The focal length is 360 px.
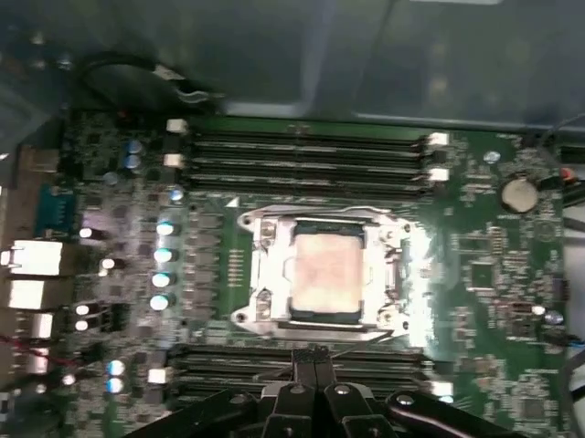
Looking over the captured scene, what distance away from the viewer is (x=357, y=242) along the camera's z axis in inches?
8.06

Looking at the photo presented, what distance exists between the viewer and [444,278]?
0.211m

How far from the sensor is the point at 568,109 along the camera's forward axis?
0.633 feet

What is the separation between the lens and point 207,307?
20.1cm

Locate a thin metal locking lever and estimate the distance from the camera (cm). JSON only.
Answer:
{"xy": [373, 339], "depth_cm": 20.3}

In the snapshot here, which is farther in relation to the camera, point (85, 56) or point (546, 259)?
point (546, 259)

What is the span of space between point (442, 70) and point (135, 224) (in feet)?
0.588

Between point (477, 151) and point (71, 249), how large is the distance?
9.42 inches

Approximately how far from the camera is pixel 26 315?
188 millimetres

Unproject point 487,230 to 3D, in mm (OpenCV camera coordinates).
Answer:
(117, 5, 215)

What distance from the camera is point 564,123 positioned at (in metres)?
0.208

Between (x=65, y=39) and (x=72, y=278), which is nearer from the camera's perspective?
(x=65, y=39)

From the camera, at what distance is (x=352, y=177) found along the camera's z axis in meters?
0.213

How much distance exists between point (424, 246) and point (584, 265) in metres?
0.110

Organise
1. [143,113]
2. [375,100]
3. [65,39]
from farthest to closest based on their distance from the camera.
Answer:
[143,113] > [375,100] > [65,39]

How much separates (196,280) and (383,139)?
13.6cm

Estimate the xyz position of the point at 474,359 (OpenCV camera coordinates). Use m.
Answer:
(0.106, 0.078, 0.206)

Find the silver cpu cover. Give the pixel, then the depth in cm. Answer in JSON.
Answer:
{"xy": [267, 275], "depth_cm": 20.3}

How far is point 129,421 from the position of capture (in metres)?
0.198
